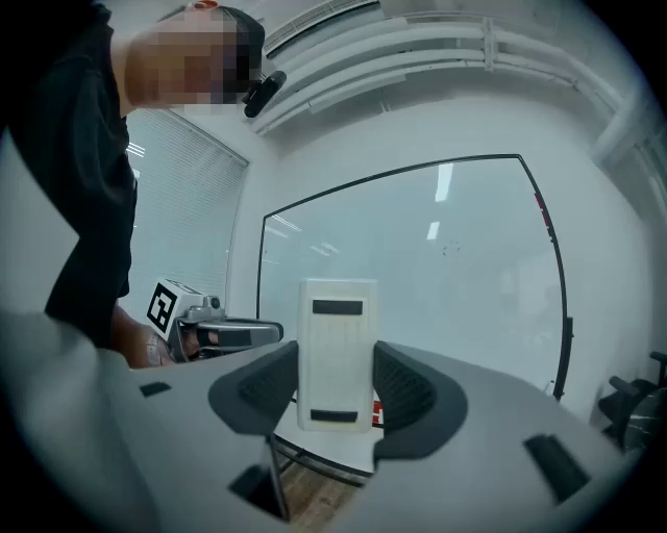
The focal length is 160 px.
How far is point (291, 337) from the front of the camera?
638 millimetres

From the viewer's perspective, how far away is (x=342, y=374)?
10.1 cm

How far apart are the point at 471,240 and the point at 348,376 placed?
20.16 inches

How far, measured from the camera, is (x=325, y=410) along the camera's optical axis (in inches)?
3.74

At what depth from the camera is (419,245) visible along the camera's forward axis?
458mm

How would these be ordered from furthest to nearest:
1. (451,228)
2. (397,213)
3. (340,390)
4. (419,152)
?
1. (419,152)
2. (397,213)
3. (451,228)
4. (340,390)

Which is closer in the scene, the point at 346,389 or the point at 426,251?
the point at 346,389

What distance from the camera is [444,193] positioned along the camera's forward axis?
1.429ft

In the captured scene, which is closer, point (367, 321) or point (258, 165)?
point (367, 321)

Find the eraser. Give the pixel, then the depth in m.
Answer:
(337, 323), 0.106 m

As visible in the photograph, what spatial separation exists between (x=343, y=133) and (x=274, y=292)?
53.52 inches

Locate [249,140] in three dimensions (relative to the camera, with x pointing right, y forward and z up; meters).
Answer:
(-0.793, 1.141, 1.168)

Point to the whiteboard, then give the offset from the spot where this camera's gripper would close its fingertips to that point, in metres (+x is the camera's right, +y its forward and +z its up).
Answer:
(439,280), offset (0.317, 0.309, 0.005)

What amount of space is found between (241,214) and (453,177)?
1.325 meters

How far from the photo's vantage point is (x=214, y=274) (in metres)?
0.912

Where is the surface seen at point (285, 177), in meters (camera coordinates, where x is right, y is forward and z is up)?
(-0.468, 1.349, 0.828)

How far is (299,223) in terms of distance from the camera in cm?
70.9

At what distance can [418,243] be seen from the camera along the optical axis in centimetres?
45.9

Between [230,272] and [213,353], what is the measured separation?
3.368 feet
